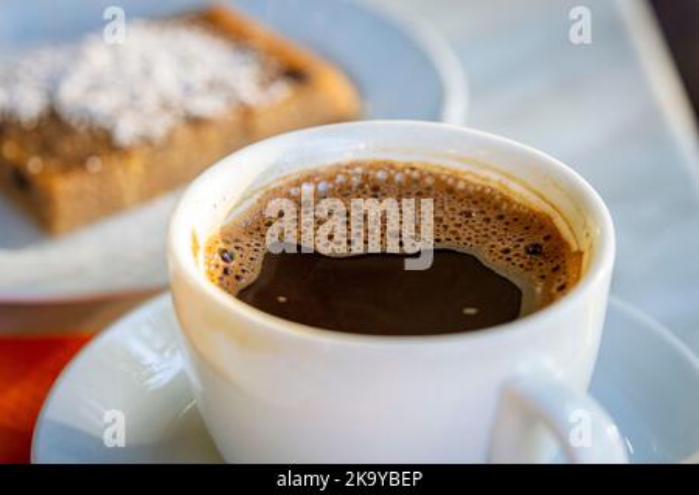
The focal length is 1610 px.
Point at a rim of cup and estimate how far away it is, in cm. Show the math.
Pixel: (336, 337)
Edge pixels: (168, 241), (612, 244)
Span in pixels = √((612 - 168)² + (244 - 241)²) = 444 px
Real span ≈ 8.4 cm
Distance from the camera = focal length × real span / span in pixels = 1610 × 8.4 / 444 = 30.5 cm
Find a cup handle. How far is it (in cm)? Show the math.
Pixel: (555, 416)
Edge pixels: (497, 411), (622, 439)
Span in pixels = √((622 - 497)² + (439 - 411)²) = 128 px
Real span ≈ 2.2 cm
Distance from the camera = focal length × real span / span in pixels = 1610 × 2.2 / 128 = 27.7 cm
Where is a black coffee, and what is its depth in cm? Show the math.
Pixel: (378, 286)
Edge pixels: (207, 255), (580, 258)
Span in pixels = √((580 - 207)² + (258 - 255)²) = 373 px
Real span ≈ 7.6 cm
Distance from the camera = focal length × real span / span in pixels = 1610 × 7.6 / 373 = 32.8 cm
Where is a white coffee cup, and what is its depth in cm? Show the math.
Pixel: (395, 376)
Edge pixels: (177, 311), (597, 348)
Span in pixels = √((597 - 177)² + (348 - 311)²) = 422 px
Real span ≈ 7.7 cm
Distance from the camera = focal length × real span / span in pixels = 1610 × 7.7 / 422 = 29.4 cm
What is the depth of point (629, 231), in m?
0.451
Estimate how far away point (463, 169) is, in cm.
34.7
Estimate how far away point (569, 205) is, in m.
0.328
